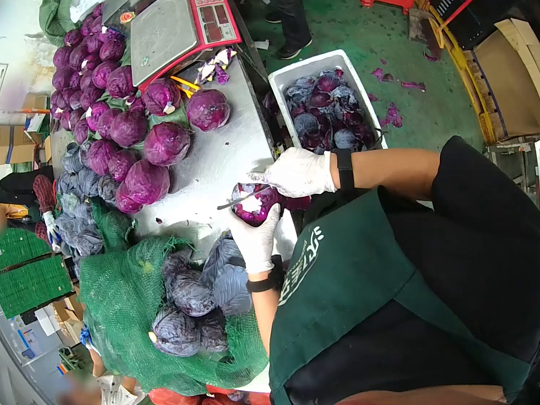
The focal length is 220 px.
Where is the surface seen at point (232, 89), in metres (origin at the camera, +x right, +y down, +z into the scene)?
(-0.090, -0.282, 0.497)

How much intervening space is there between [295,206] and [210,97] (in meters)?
0.315

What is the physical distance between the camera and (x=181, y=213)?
59.1 cm

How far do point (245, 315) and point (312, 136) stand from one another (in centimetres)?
82.7

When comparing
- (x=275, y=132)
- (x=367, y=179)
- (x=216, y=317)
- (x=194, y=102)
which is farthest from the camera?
(x=275, y=132)

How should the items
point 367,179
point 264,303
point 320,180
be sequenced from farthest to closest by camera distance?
point 264,303 > point 320,180 > point 367,179

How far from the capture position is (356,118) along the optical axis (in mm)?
966

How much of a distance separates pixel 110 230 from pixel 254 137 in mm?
545

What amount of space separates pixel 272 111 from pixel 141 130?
685 millimetres

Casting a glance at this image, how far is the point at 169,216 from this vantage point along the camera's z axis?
1.986 feet

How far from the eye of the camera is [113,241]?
1.906 feet

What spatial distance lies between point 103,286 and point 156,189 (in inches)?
13.45

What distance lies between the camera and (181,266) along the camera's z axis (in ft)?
1.758

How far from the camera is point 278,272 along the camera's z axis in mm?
399

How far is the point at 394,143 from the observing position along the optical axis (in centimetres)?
113.9

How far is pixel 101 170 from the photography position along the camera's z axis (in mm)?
569

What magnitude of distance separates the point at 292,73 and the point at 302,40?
0.366 m

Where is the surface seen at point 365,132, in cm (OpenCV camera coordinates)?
(45.7, -32.9, 94.4)

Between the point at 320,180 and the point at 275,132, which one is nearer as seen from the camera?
the point at 320,180

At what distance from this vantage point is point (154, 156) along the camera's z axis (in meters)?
0.452

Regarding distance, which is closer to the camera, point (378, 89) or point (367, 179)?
point (367, 179)

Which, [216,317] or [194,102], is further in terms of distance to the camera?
[216,317]

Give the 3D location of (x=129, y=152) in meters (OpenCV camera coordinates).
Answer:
(-0.428, -0.153, 0.567)
